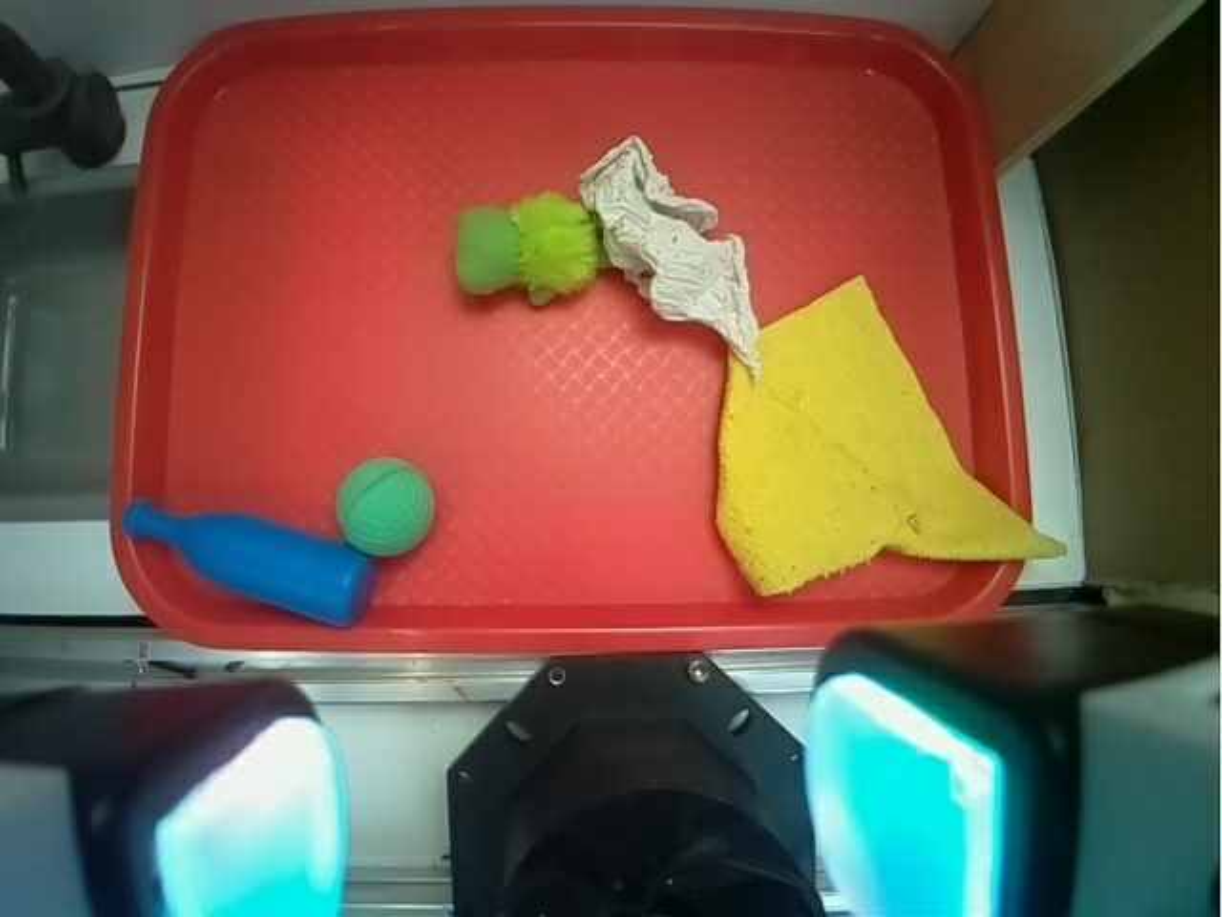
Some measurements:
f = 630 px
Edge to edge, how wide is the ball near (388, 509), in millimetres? My estimate is 38 millimetres.
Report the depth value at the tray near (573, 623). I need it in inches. 10.7 inches.
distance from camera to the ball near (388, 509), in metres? About 0.249 metres.
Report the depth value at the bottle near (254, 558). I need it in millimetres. That's 248 millimetres.
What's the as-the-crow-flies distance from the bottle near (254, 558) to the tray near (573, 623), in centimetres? Roughly 13.3 centimetres in a straight line.
